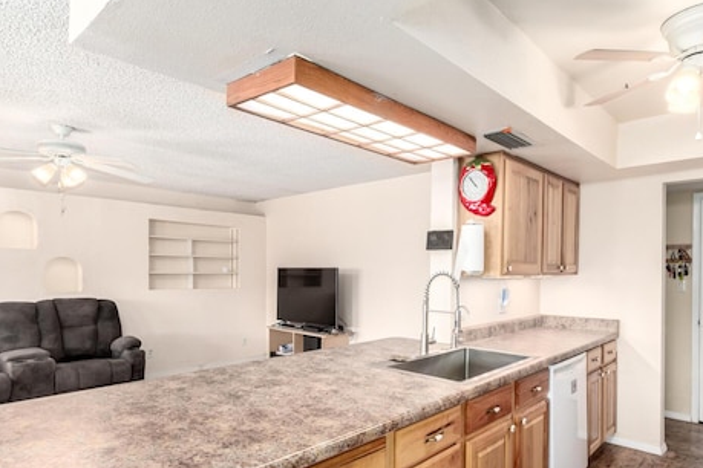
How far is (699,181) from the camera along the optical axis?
3.15m

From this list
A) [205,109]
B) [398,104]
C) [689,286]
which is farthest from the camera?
[689,286]

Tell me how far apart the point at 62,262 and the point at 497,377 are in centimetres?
516

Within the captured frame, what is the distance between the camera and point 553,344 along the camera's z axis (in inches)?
108

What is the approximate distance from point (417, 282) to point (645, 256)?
197 cm

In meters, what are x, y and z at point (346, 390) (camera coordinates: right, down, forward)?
(-0.01, 0.61, 1.71)

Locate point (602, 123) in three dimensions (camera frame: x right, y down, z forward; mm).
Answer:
(1644, -719, 2889)

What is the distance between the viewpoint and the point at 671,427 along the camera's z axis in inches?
141

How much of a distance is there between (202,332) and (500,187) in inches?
177

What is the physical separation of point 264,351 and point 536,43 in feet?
17.9

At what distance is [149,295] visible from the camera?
5.56 metres

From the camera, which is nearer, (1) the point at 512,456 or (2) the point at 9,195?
(1) the point at 512,456

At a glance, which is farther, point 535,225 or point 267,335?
point 267,335

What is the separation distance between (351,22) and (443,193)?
1.68m

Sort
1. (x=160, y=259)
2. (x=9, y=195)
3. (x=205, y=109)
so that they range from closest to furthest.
1. (x=205, y=109)
2. (x=9, y=195)
3. (x=160, y=259)

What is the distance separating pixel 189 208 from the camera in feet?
19.4

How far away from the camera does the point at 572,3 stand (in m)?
1.81

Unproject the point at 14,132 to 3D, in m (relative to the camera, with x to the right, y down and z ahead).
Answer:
(-2.31, -0.69, 3.41)

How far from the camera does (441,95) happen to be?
1.93m

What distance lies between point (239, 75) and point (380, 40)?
0.60 m

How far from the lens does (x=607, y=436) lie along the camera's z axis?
3141 millimetres

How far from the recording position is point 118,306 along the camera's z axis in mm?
5354

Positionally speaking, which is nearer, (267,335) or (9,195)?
(9,195)
